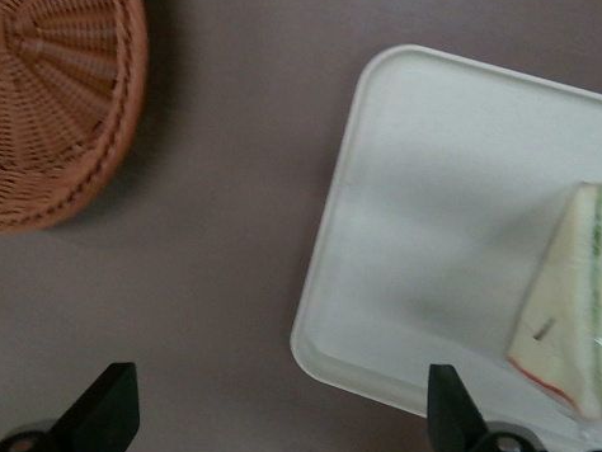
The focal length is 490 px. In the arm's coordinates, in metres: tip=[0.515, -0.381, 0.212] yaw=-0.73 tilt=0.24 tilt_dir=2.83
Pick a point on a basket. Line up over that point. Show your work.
Basket: pixel (31, 34)
Where the gripper would land: (366, 210)
Offset right in the image ≈ -0.249 m
Offset up in the image ≈ 0.130 m
Image right, in the arm's axes = (cos(yaw), sin(yaw)) = (cos(-0.73), sin(-0.73)) = (0.745, -0.667)
Image up, in the arm's axes = (-sin(yaw), cos(yaw)) = (0.667, 0.745)
Move = offset right · image right + offset up · image up = -0.249 · (0.745, -0.667) + 0.130 · (0.667, 0.745) = (-0.099, 0.263) m
Goal = tip + move = (0.515, -0.381) + (-0.099, 0.263) = (0.416, -0.118) m
Length of the move = √((-0.099)² + 0.263²) = 0.281 m
Lined up before moving (within 0.02 m)? 0.281 ≥ 0.02, so no
